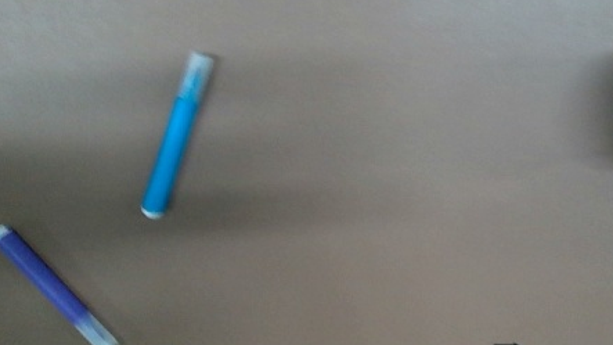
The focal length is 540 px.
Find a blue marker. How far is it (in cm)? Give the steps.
Position in the image: (199, 64)
Edges: (150, 218), (202, 54)
Apparent size = sqrt((202 - 150)^2 + (218 - 54)^2) = 172 px
Real size: about 13.3 cm
Depth = focal length * real size / apparent size = 540 * 13.3 / 172 = 41.8 cm
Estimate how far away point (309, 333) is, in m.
0.451
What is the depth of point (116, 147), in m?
0.412
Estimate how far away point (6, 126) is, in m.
0.407
